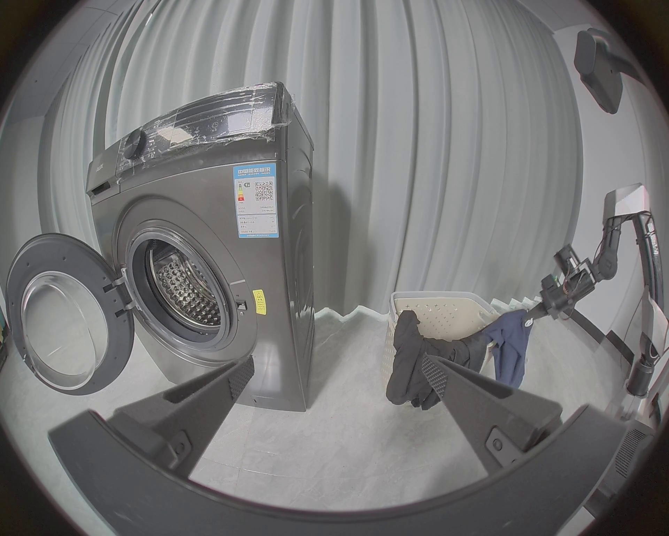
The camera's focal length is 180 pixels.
Estimate the real-world distance between the surface at (285, 114) and the surface at (313, 129). Answer: Roughly 0.568 m
Estimate the real-world distance between the surface at (286, 145) and the surface at (240, 276). Answer: Roughly 0.232 m
Estimate the real-world distance between the surface at (241, 195) and the surface at (422, 393). Answer: Roughly 0.644 m
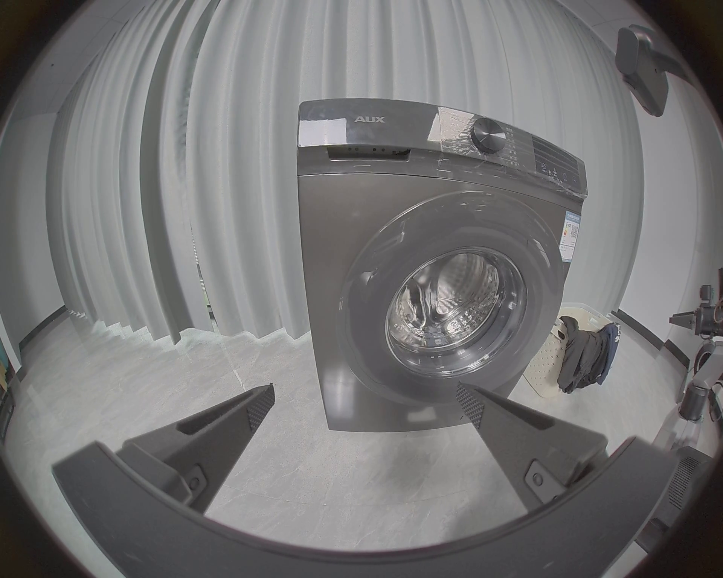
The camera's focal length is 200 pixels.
Estimate the real-world distance between the surface at (475, 361) and the surface at (519, 216). Answer: Roughly 0.336 m
Estimate the real-world distance between the surface at (492, 198) and the surface at (334, 304). Answer: Roughly 0.316 m
Estimate the real-world distance between the surface at (434, 166) and the surface at (303, 371). Answer: Roughly 0.863 m
